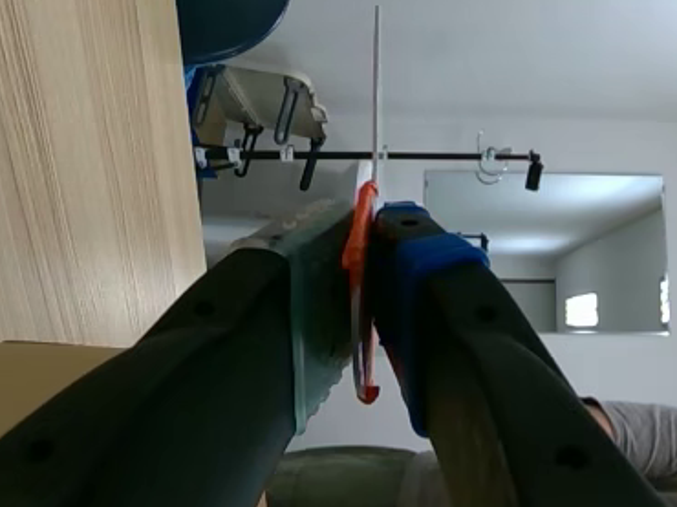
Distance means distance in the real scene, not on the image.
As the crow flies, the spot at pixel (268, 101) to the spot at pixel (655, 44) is 1.2 meters.
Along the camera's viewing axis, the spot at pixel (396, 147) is 2.7 meters out.
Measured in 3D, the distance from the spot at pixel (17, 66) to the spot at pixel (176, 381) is 0.3 meters.
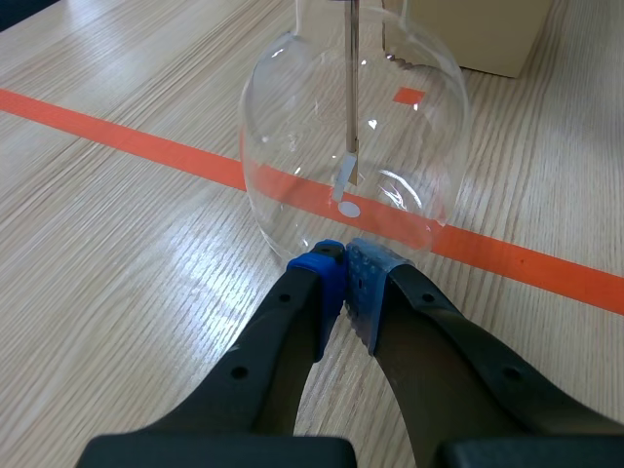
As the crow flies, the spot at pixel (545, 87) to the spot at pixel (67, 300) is 0.3 meters.
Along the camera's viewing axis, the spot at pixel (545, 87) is 0.3 meters out.
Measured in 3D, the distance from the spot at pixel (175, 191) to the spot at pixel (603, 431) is 0.2 meters.
